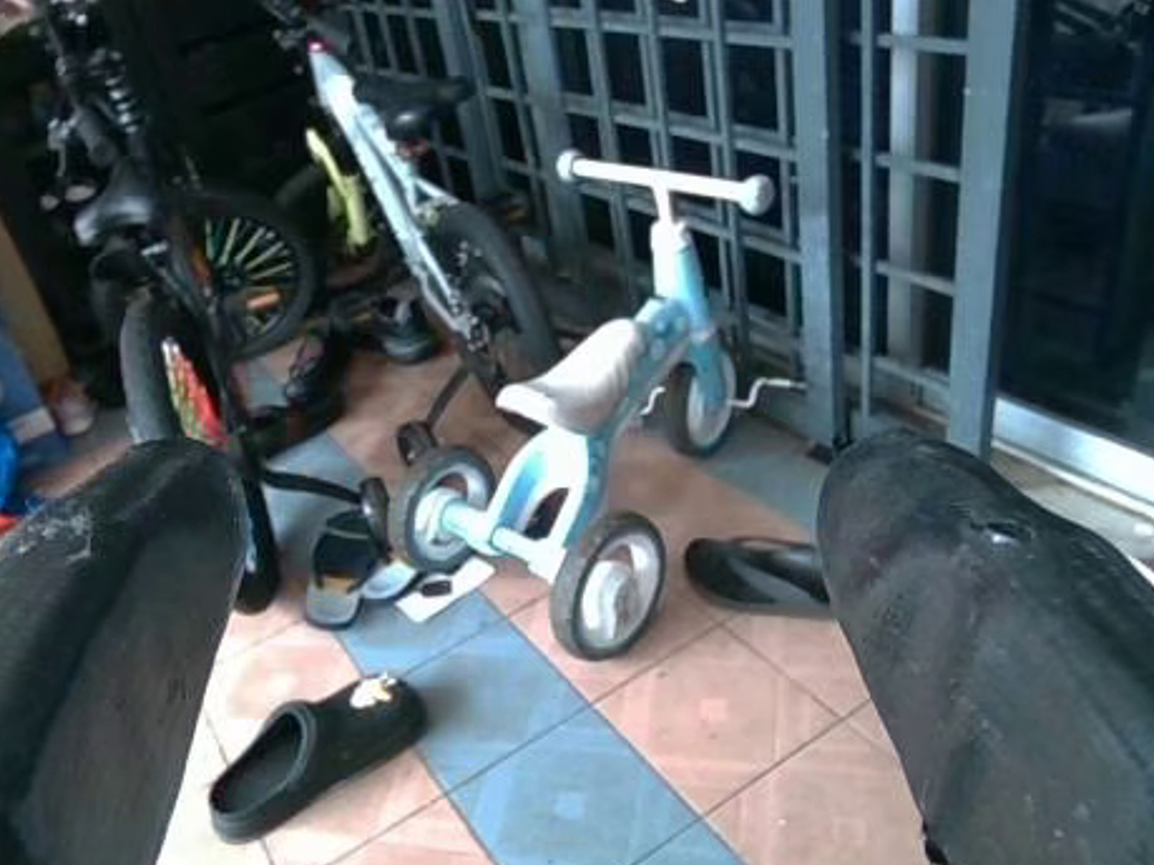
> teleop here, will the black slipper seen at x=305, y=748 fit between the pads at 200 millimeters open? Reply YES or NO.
YES
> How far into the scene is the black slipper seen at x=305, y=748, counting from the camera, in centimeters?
It's roughly 109.4 centimeters from the lens.
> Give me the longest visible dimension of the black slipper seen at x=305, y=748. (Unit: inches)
It measures roughly 10.0 inches.
